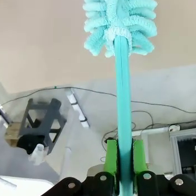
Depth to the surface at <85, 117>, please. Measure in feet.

6.4ft

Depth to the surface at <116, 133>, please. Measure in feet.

6.8ft

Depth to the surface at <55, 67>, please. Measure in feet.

1.7ft

